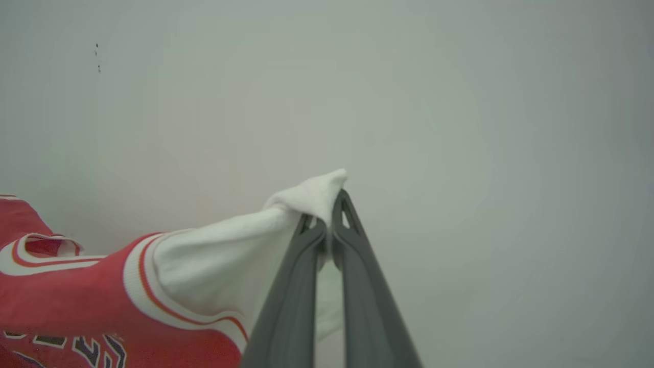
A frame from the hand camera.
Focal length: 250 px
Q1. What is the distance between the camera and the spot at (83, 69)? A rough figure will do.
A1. 32 centimetres

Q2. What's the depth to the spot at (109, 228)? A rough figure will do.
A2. 36 centimetres

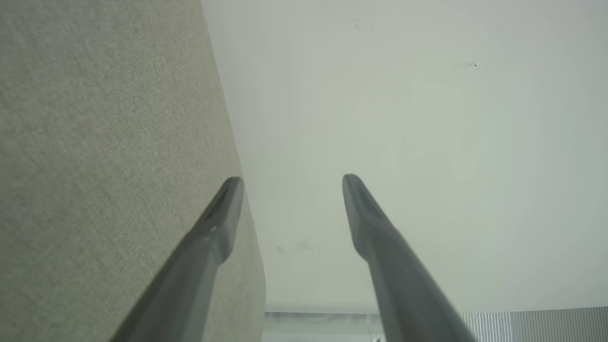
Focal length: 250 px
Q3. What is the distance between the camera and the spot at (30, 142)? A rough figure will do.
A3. 12 centimetres

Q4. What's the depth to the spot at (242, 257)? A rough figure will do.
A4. 44 centimetres

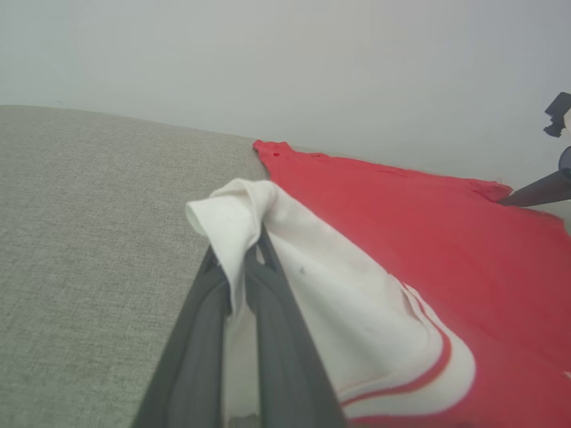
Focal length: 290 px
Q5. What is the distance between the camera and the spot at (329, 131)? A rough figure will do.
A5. 59 centimetres

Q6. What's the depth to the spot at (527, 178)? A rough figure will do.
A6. 70 centimetres

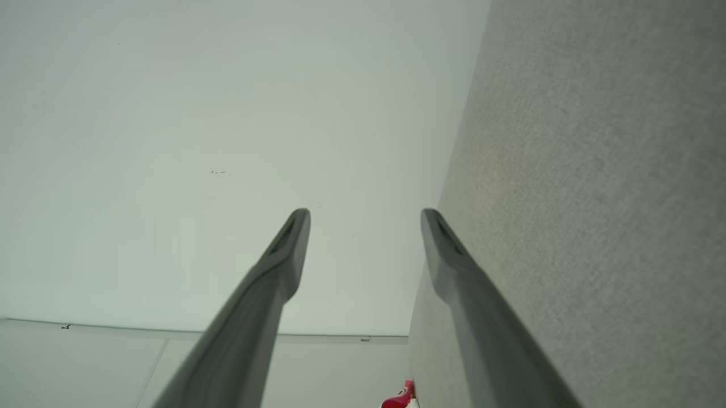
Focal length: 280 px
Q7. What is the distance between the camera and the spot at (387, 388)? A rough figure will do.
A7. 99 centimetres

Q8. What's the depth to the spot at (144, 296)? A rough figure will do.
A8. 103 centimetres

